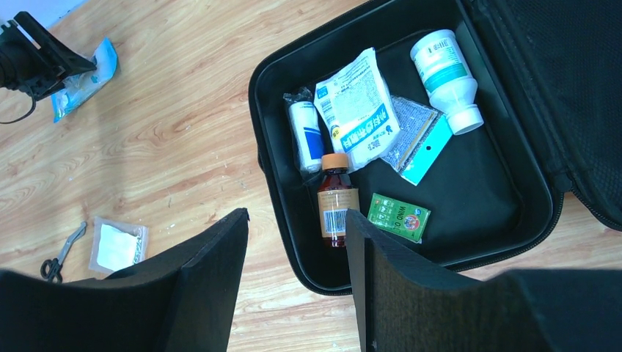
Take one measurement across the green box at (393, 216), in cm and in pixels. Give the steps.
Physical span ~ 5.7 cm
Edges: (369, 209), (424, 226)
Span in the image = sqrt((424 - 369)**2 + (226 - 209)**2) = 58 px
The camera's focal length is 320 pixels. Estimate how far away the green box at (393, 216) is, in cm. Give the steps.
Distance from the camera = focal length * physical span / span in the image = 320 * 5.7 / 58 = 31.4 cm
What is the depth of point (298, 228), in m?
0.319
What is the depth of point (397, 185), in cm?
34.7
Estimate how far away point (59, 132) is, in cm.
61.6
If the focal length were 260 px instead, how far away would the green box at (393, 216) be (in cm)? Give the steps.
Distance from the camera = focal length * physical span / span in the image = 260 * 5.7 / 58 = 25.6 cm
